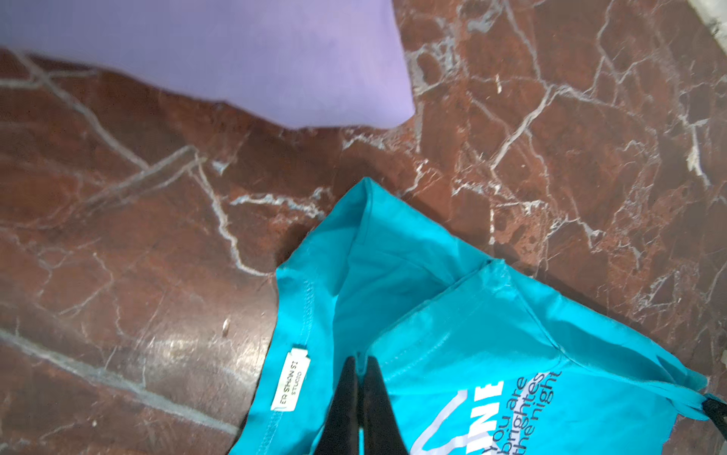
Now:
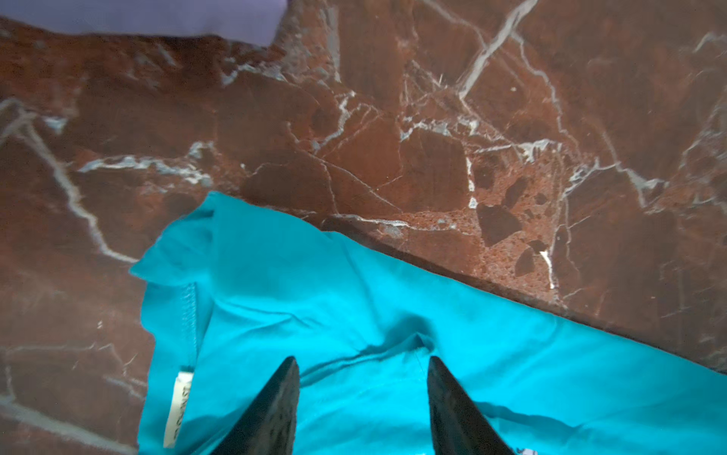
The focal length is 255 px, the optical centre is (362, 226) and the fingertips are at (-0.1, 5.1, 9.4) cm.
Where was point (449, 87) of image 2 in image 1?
[485, 161]
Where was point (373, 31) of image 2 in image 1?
[443, 120]
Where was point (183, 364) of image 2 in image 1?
[295, 342]
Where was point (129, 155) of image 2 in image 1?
[269, 194]
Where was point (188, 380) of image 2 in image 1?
[298, 353]
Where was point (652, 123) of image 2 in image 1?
[599, 193]
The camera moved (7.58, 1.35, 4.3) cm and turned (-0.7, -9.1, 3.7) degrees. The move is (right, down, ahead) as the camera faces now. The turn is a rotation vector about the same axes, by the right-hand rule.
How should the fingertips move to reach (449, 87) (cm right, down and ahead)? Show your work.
Match in image 1: (485, 161)
Lens distortion: small
With the camera's turn undone = (485, 161) rotated by (0.7, 9.1, -3.7) degrees = (535, 141)
Parallax in x = 535 − 449 = 86 px
Pixels from centre = 535 − 362 = 173 px
Depth = (focal length × move right − pixels from centre × move ahead) ÷ parallax = (255 × 7.58 − 173 × 4.3) ÷ 86 = (1932.9 − 743.9) ÷ 86 = 1189 ÷ 86 = 13.8 cm
Right of the camera ≈ 4.7 cm
Down from the camera ≈ -7.1 cm
From the fingertips = (right, down, depth) − fingertips = (4.7, -7.1, 13.8) − (-0.1, 5.1, 9.4) = (4.8, -12.2, 4.4) cm
Between the fingers? no
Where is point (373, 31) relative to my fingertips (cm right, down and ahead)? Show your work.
Match in image 1: (443, 120)
Lens distortion: small
With the camera's turn undone = (443, 120) rotated by (0.7, 9.1, -3.7) degrees = (483, 103)
Parallax in x = 483 − 373 = 110 px
Pixels from centre = 483 − 362 = 121 px
Depth = (focal length × move right − pixels from centre × move ahead) ÷ parallax = (255 × 7.58 − 121 × 4.3) ÷ 110 = (1932.9 − 520.3) ÷ 110 = 1412.6 ÷ 110 = 12.8 cm
Right of the camera ≈ 0.6 cm
Down from the camera ≈ -9.2 cm
From the fingertips = (right, down, depth) − fingertips = (0.6, -9.2, 12.8) − (-0.1, 5.1, 9.4) = (0.7, -14.3, 3.4) cm
Between the fingers? no
